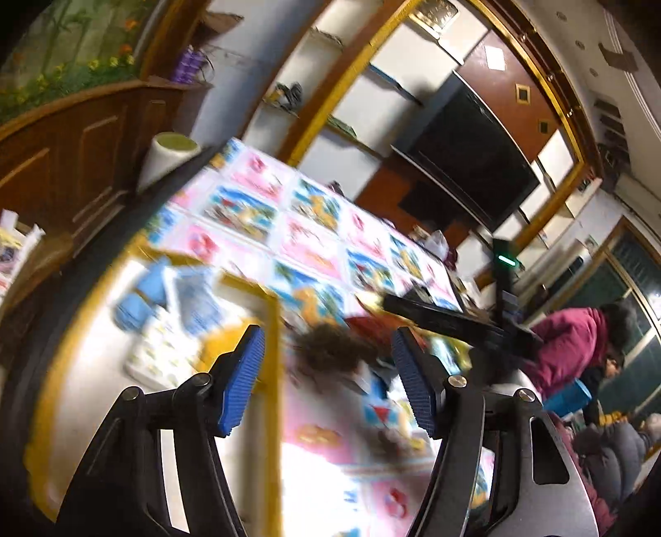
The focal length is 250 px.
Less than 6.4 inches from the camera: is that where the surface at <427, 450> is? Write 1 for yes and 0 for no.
0
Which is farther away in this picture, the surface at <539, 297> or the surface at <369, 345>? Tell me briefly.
The surface at <539, 297> is more distant.
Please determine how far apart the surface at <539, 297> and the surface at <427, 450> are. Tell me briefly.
Close to 28.8 inches.
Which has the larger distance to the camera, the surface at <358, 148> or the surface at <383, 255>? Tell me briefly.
The surface at <358, 148> sits farther back.
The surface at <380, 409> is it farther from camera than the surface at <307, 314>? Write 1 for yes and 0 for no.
0
